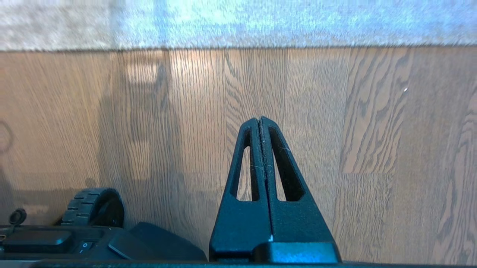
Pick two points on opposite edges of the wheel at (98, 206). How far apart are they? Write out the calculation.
Actual size ≈ 10.9 cm
Edges: (68, 206), (123, 207)
Apparent size = sqrt((123 - 68)^2 + (207 - 206)^2) = 55 px
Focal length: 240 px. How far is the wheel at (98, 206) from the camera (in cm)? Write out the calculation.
Depth = focal length * actual size / apparent size = 240 * 10.9 / 55 = 47.6 cm
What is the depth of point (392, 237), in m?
0.568
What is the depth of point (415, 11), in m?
0.443
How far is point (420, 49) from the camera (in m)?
0.465
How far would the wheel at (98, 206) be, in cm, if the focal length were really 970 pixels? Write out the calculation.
Depth = focal length * actual size / apparent size = 970 * 10.9 / 55 = 192.2 cm
